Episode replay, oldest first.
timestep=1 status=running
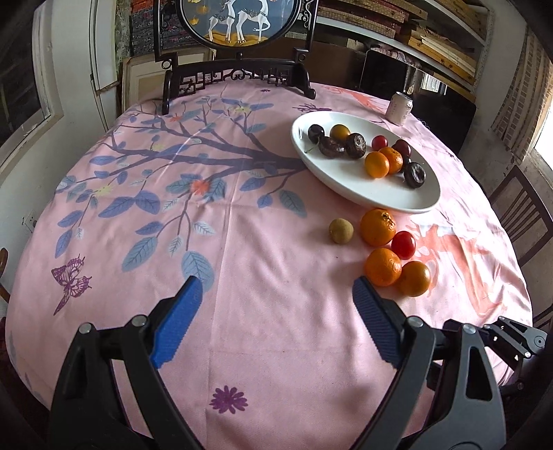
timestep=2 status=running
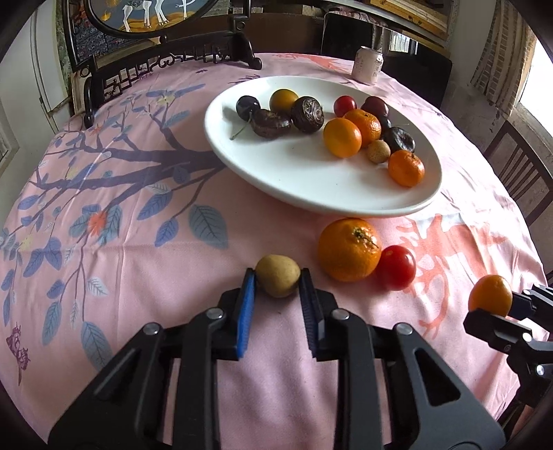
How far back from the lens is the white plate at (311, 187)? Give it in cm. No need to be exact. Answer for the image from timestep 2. 17 centimetres.
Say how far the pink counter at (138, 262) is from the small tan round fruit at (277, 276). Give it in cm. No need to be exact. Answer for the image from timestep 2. 10 centimetres.
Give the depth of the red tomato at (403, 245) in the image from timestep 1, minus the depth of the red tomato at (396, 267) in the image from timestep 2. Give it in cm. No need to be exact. 8 centimetres.
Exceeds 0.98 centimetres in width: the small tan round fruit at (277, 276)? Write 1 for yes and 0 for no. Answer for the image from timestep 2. 1
